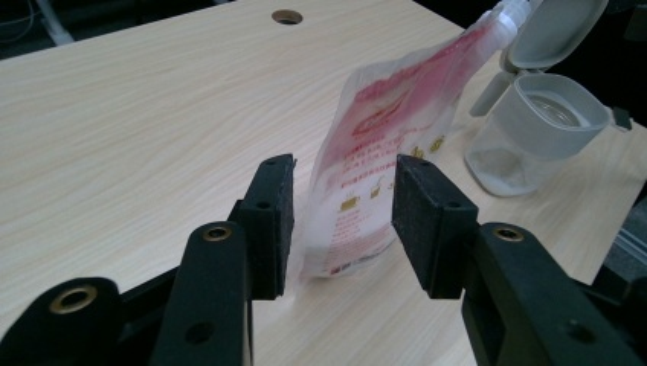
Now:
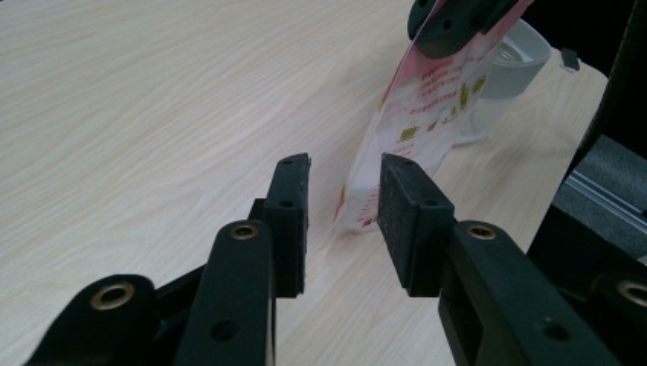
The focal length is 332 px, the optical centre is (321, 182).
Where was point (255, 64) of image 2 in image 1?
[318, 106]
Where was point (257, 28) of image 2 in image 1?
[319, 72]
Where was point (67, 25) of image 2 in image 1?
[158, 62]
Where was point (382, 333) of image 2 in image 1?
out of view
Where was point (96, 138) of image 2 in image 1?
[179, 164]
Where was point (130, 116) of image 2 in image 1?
[208, 146]
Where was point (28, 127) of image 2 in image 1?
[123, 150]
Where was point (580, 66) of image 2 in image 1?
[632, 126]
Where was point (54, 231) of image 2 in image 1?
[141, 245]
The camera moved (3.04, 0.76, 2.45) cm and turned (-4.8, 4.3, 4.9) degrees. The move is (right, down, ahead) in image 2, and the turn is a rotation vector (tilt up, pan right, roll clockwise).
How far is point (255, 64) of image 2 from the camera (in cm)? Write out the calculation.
In image 1: (318, 106)
Lens distortion: small
Without the rotation = (318, 106) rotated by (4.8, -4.3, -4.9) degrees = (285, 77)
Shift in x = 285 - 255 = 30 px
Pixels from centre = 285 - 321 = -36 px
Depth = (focal length * move right - pixels from centre * move ahead) / shift = (332 * 3.04 - (-36) * 2.45) / 30 = (1009.28 - (-88.2)) / 30 = 1097.48 / 30 = 36.6 cm
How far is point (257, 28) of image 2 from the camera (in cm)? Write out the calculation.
In image 1: (319, 72)
Lens distortion: small
Without the rotation = (319, 72) rotated by (4.8, -4.3, -4.9) degrees = (283, 41)
Shift in x = 283 - 257 = 26 px
Pixels from centre = 283 - 321 = -38 px
Depth = (focal length * move right - pixels from centre * move ahead) / shift = (332 * 3.04 - (-38) * 2.45) / 26 = (1009.28 - (-93.1)) / 26 = 1102.38 / 26 = 42.4 cm
